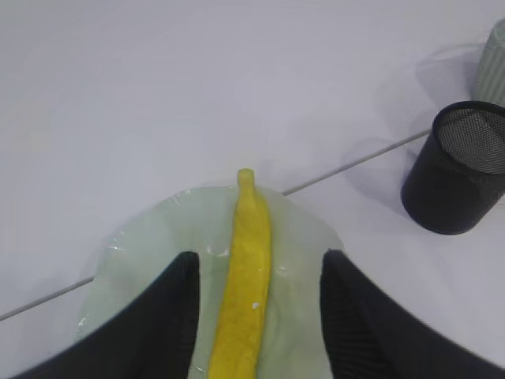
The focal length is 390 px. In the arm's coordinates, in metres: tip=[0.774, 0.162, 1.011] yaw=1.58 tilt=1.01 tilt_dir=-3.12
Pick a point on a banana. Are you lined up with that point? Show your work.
Banana: pixel (248, 276)
Going straight down, the gripper lands: below the picture
Offset right in the picture ≈ -0.011 m
Offset up in the picture ≈ 0.079 m
Picture right, in the arm's axes = (cos(yaw), sin(yaw)) = (cos(1.58), sin(1.58)) = (-0.009, 1.000)
Picture up, in the arm's axes = (-sin(yaw), cos(yaw)) = (-1.000, -0.009)
Move = offset right * picture right + offset up * picture up = -0.011 * (-0.009, 1.000) + 0.079 * (-1.000, -0.009) = (-0.079, -0.012) m
Goal = tip + move = (0.774, 0.162) + (-0.079, -0.012) = (0.695, 0.150) m
Length of the move = sqrt((-0.079)^2 + (-0.012)^2) = 0.080 m
Lined up (within 0.02 m)? 0.080 >= 0.02, so no
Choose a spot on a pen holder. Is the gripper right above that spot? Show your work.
Pen holder: pixel (461, 169)
Going straight down, the gripper lands: below the picture
Offset right in the picture ≈ 0.158 m
Offset up in the picture ≈ 0.144 m
Picture right, in the arm's axes = (cos(yaw), sin(yaw)) = (cos(1.58), sin(1.58)) = (-0.009, 1.000)
Picture up, in the arm's axes = (-sin(yaw), cos(yaw)) = (-1.000, -0.009)
Move = offset right * picture right + offset up * picture up = 0.158 * (-0.009, 1.000) + 0.144 * (-1.000, -0.009) = (-0.145, 0.157) m
Goal = tip + move = (0.774, 0.162) + (-0.145, 0.157) = (0.629, 0.319) m
Length of the move = sqrt((-0.145)^2 + 0.157^2) = 0.214 m
Lined up (within 0.02 m)? 0.214 >= 0.02, so no
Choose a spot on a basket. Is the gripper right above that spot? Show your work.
Basket: pixel (493, 64)
Going straight down, the gripper lands: below the picture
Offset right in the picture ≈ 0.245 m
Offset up in the picture ≈ 0.294 m
Picture right, in the arm's axes = (cos(yaw), sin(yaw)) = (cos(1.58), sin(1.58)) = (-0.009, 1.000)
Picture up, in the arm's axes = (-sin(yaw), cos(yaw)) = (-1.000, -0.009)
Move = offset right * picture right + offset up * picture up = 0.245 * (-0.009, 1.000) + 0.294 * (-1.000, -0.009) = (-0.296, 0.242) m
Goal = tip + move = (0.774, 0.162) + (-0.296, 0.242) = (0.478, 0.404) m
Length of the move = sqrt((-0.296)^2 + 0.242^2) = 0.382 m
Lined up (within 0.02 m)? 0.382 >= 0.02, so no
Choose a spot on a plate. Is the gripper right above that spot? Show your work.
Plate: pixel (151, 269)
Going straight down, the gripper lands: below the picture
Offset right in the picture ≈ -0.099 m
Offset up in the picture ≈ 0.096 m
Picture right, in the arm's axes = (cos(yaw), sin(yaw)) = (cos(1.58), sin(1.58)) = (-0.009, 1.000)
Picture up, in the arm's axes = (-sin(yaw), cos(yaw)) = (-1.000, -0.009)
Move = offset right * picture right + offset up * picture up = -0.099 * (-0.009, 1.000) + 0.096 * (-1.000, -0.009) = (-0.095, -0.100) m
Goal = tip + move = (0.774, 0.162) + (-0.095, -0.100) = (0.679, 0.062) m
Length of the move = sqrt((-0.095)^2 + (-0.100)^2) = 0.138 m
Lined up (within 0.02 m)? 0.138 >= 0.02, so no
